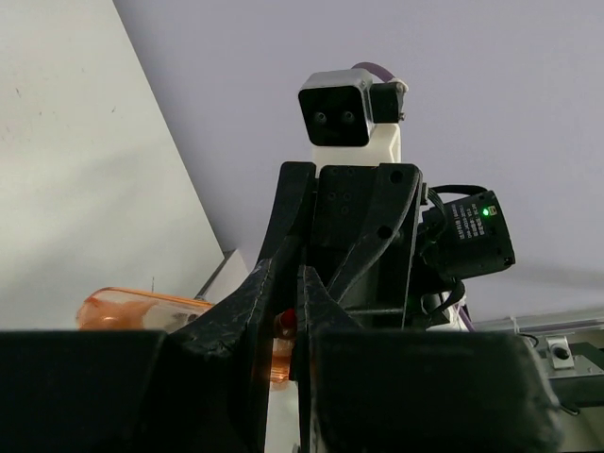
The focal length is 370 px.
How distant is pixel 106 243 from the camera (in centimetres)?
49.5

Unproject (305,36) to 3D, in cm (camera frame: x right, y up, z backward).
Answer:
(0.6, 33.0, -62.8)

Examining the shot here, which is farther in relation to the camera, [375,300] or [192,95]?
[192,95]

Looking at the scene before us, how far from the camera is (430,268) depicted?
0.292 m

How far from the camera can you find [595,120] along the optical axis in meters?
0.600

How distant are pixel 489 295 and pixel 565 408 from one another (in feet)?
0.742

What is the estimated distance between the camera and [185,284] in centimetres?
64.0

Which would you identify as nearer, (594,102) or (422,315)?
(422,315)

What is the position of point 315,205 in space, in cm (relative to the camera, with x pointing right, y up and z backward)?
(0.8, 1.5, -22.7)

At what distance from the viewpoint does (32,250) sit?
15.56 inches

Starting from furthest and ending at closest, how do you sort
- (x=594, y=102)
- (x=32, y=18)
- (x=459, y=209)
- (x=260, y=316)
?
(x=594, y=102)
(x=32, y=18)
(x=459, y=209)
(x=260, y=316)

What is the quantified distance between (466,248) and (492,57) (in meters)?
0.479

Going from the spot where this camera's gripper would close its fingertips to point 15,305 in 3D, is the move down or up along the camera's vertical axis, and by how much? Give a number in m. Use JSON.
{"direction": "down", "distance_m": 0.059}

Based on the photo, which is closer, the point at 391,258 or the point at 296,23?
the point at 391,258

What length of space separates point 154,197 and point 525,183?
64.8 cm

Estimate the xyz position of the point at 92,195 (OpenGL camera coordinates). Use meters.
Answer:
(-0.279, 0.045, -0.488)

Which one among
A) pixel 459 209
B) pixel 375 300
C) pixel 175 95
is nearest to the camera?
pixel 375 300

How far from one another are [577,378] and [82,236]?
34.68 inches

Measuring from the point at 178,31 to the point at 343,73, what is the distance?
0.561 metres

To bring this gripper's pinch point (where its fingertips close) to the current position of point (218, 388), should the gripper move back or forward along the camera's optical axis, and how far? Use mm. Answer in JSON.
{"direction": "back", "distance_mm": 98}

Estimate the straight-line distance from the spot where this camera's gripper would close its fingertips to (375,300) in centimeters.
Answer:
6.9

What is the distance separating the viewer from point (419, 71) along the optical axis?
2.025 ft

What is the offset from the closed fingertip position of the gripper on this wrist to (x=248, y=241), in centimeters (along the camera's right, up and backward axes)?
(-11.1, -0.8, -66.6)

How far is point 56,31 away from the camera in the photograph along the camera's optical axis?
1.606 ft

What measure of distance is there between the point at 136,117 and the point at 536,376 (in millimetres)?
677

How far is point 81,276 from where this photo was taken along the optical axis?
17.58 inches

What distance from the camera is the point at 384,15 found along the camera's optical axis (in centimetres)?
59.5
